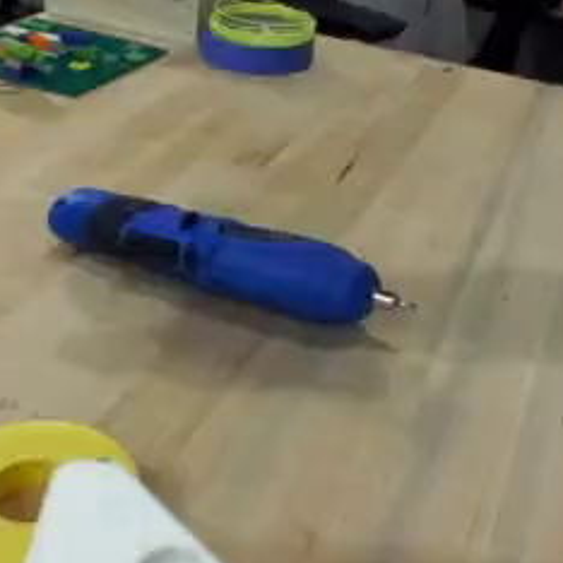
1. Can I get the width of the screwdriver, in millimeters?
About 43 millimeters across.
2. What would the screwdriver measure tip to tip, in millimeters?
Best guess, 224 millimeters.
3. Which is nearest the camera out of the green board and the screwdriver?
The screwdriver is closer to the camera.
